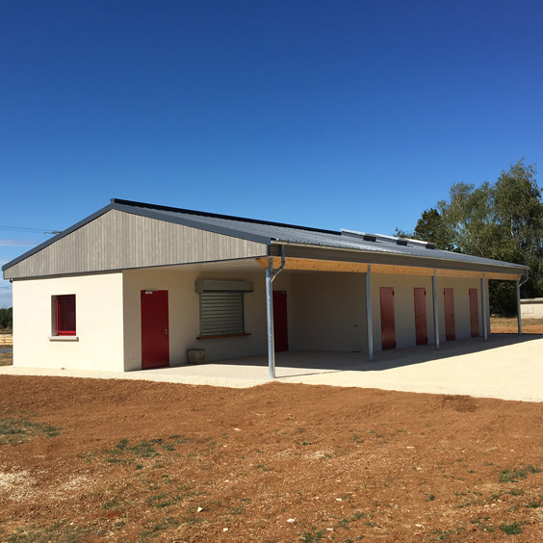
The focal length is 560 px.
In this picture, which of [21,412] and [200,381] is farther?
[200,381]

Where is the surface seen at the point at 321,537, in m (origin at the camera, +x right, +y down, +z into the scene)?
(0.33, 1.76, 3.72)

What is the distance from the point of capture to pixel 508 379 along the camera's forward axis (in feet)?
34.6

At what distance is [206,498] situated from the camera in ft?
15.1

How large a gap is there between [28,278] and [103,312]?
3.65m

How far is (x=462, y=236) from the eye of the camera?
131 ft

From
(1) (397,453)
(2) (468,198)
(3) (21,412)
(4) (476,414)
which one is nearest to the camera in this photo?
(1) (397,453)

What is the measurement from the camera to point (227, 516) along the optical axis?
4.16 metres

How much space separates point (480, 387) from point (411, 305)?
9.19m

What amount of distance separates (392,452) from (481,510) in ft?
5.82

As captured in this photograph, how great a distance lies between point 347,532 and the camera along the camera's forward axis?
149 inches

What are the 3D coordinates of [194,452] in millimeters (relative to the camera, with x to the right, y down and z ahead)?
(-835, 1970, 6137)

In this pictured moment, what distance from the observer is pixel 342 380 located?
35.7 feet

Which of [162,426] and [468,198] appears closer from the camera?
[162,426]

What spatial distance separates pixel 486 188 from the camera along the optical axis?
133 ft

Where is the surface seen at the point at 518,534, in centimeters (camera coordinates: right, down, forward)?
(160, 171, 363)

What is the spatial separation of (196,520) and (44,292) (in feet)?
43.1

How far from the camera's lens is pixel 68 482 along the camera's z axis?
16.8ft

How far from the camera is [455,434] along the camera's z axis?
21.1ft

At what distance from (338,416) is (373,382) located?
9.53 ft

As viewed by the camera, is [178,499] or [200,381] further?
[200,381]

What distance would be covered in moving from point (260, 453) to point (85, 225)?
10819 millimetres

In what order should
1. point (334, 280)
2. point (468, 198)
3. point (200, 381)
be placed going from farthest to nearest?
point (468, 198) > point (334, 280) > point (200, 381)
